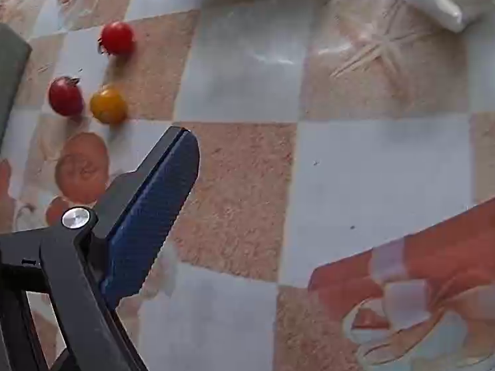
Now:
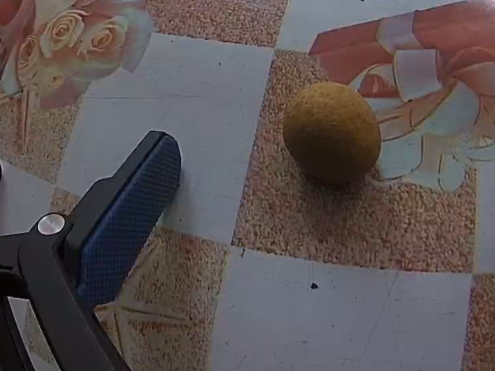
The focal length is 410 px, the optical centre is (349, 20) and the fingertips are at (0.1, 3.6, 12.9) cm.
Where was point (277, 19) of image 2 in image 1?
[276, 254]
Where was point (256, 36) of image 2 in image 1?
[260, 270]
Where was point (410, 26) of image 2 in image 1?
[400, 254]
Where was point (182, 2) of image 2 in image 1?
[194, 231]
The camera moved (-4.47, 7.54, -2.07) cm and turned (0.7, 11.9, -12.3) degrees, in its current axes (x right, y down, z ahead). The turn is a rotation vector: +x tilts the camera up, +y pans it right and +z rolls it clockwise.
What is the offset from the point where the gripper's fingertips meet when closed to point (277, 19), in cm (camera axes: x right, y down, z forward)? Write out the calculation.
Match in image 1: (276, 254)
Lens distortion: too large to triangulate
Depth by eye ~ 13.9 cm
Right of the camera = (x - centre x) * depth / focal length = (277 - 349) * 13.9 / 410 = -2.4 cm
Down from the camera = (y - centre y) * depth / focal length = (19 - 20) * 13.9 / 410 = 0.0 cm
Offset = (right, down, depth) - fingertips = (-2.4, 0.0, 13.9) - (0.1, 3.6, 12.9) = (-2.5, -3.6, 1.0) cm
If I closed now, would that point be between the fingertips? no
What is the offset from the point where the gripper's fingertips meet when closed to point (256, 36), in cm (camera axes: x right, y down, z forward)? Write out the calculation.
Match in image 1: (260, 270)
Lens distortion: too large to triangulate
Depth by eye ~ 13.5 cm
Right of the camera = (x - centre x) * depth / focal length = (256 - 349) * 13.5 / 410 = -3.1 cm
Down from the camera = (y - centre y) * depth / focal length = (36 - 20) * 13.5 / 410 = 0.5 cm
Offset = (right, down, depth) - fingertips = (-3.1, 0.5, 13.5) - (0.1, 3.6, 12.9) = (-3.2, -3.1, 0.6) cm
If I closed now, would that point be between the fingertips? no
